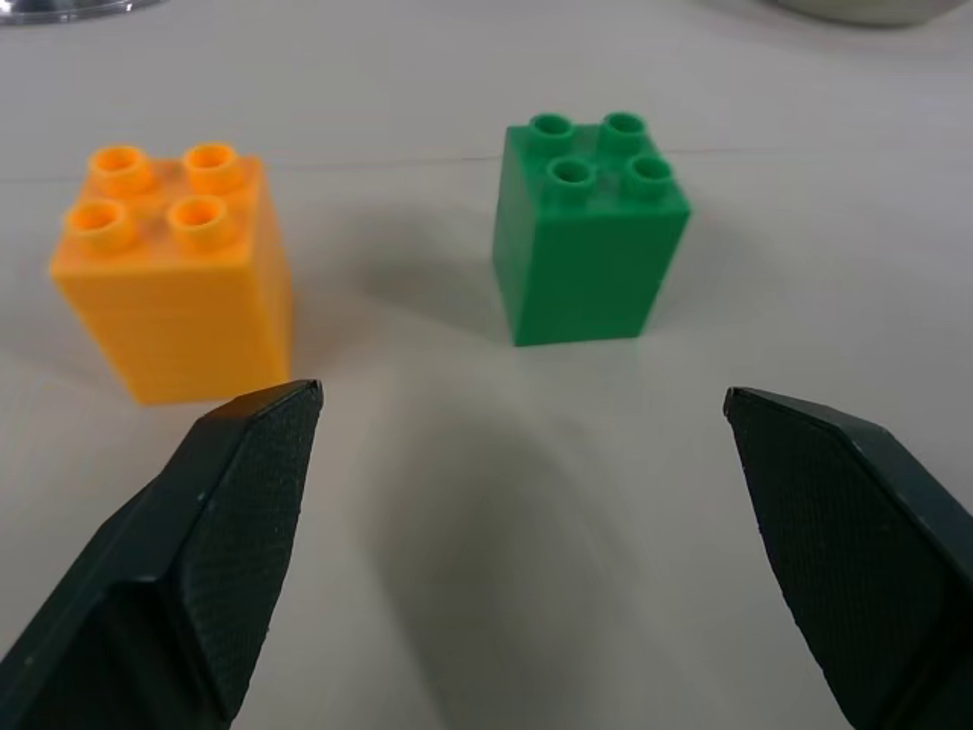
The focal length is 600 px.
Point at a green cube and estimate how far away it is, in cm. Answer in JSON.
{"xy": [589, 228], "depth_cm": 12.2}
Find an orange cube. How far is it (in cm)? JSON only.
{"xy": [175, 272], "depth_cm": 10.4}
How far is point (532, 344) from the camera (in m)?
0.145
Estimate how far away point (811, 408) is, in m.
0.085
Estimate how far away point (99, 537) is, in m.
0.061
